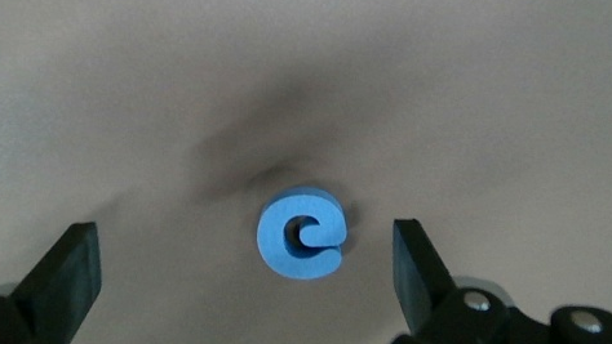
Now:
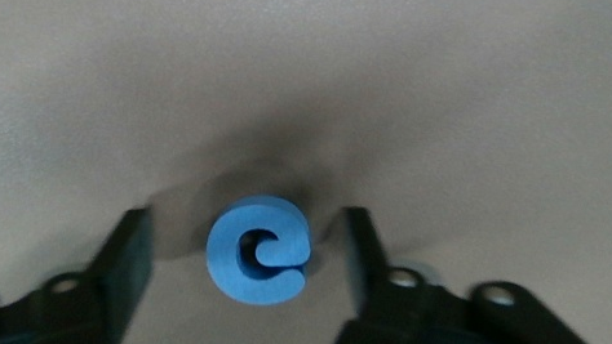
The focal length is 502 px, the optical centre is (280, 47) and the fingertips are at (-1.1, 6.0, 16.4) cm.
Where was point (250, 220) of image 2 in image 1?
[296, 208]
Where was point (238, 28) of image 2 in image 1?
[277, 36]
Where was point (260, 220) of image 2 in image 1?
[304, 208]
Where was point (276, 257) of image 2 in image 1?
[318, 238]
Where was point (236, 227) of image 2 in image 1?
[284, 214]
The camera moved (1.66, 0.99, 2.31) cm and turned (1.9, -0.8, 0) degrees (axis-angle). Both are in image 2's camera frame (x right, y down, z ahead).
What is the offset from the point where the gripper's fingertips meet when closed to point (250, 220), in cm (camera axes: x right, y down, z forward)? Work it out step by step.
Same point in image 1: (296, 208)
Lens distortion: small
Corrected for the turn = (296, 208) rotated by (-1.9, 0.8, 0) degrees = (303, 227)
Shift in x = 303 - 250 = 53 px
Pixels from centre = 303 - 280 = 23 px
Depth = (focal length * move right - pixels from centre * move ahead) / shift = (502 * 1.66 - 23 * 2.31) / 53 = (833.32 - 53.13) / 53 = 780.19 / 53 = 14.7 cm
Right of the camera = (x - centre x) * depth / focal length = (250 - 280) * 14.7 / 502 = -0.9 cm
Down from the camera = (y - centre y) * depth / focal length = (220 - 47) * 14.7 / 502 = 5.1 cm
Offset = (right, down, depth) - fingertips = (-0.9, 5.1, 14.7) - (-1.1, 6.0, 16.4) = (0.2, -0.9, -1.7) cm
Between the fingers? maybe
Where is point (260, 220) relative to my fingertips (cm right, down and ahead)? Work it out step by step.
Same point in image 1: (304, 208)
Lens distortion: small
Corrected for the turn = (304, 208) rotated by (-1.9, 0.8, 0) degrees = (311, 227)
Shift in x = 311 - 260 = 51 px
Pixels from centre = 311 - 280 = 31 px
Depth = (focal length * move right - pixels from centre * move ahead) / shift = (502 * 1.66 - 31 * 2.31) / 51 = (833.32 - 71.61) / 51 = 761.71 / 51 = 14.9 cm
Right of the camera = (x - centre x) * depth / focal length = (260 - 280) * 14.9 / 502 = -0.6 cm
Down from the camera = (y - centre y) * depth / focal length = (220 - 47) * 14.9 / 502 = 5.1 cm
Offset = (right, down, depth) - fingertips = (-0.6, 5.1, 14.9) - (-1.1, 6.0, 16.4) = (0.5, -0.9, -1.5) cm
Between the fingers? yes
